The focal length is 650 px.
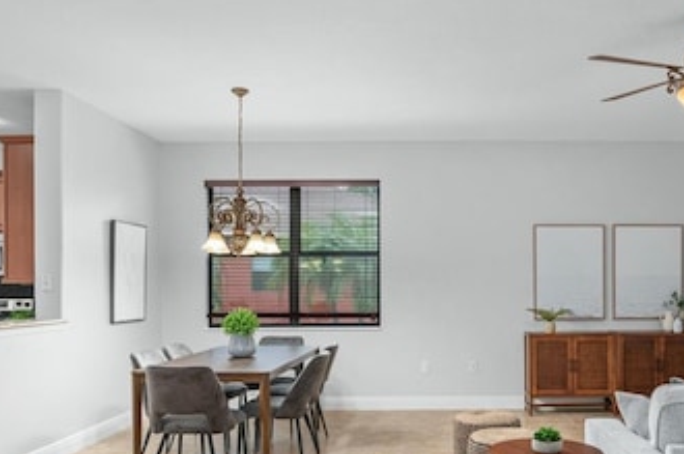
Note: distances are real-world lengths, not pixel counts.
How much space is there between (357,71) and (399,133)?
5.86ft

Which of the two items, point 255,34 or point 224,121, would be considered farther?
point 224,121

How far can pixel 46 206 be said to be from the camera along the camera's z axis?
202 inches

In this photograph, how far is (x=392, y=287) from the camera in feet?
21.2

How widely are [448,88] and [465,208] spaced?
192 cm

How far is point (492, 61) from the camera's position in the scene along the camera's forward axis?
4154 millimetres

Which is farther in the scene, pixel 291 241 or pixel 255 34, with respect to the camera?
pixel 291 241

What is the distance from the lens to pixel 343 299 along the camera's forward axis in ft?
21.6

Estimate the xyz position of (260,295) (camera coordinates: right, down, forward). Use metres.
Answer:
(-0.80, 0.71, 6.71)

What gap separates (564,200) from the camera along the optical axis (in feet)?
20.6

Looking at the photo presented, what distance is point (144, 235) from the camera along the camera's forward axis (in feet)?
21.1

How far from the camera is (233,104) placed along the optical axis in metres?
5.41

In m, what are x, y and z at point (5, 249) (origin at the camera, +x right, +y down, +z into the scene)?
(-2.52, 0.21, 5.40)

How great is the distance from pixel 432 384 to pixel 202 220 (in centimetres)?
285

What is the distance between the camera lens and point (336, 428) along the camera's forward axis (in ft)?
18.4

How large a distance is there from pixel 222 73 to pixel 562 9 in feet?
7.60

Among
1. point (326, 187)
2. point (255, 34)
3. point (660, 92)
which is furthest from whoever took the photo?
point (326, 187)

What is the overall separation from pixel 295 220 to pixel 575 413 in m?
3.35

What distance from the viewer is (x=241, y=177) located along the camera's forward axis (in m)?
6.37

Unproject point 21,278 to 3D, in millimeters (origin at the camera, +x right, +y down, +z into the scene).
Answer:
(-2403, 428, 5367)

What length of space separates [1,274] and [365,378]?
11.0 feet

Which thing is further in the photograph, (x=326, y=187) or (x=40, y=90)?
(x=326, y=187)

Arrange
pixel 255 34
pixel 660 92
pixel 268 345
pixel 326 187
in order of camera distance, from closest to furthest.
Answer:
pixel 255 34, pixel 660 92, pixel 268 345, pixel 326 187
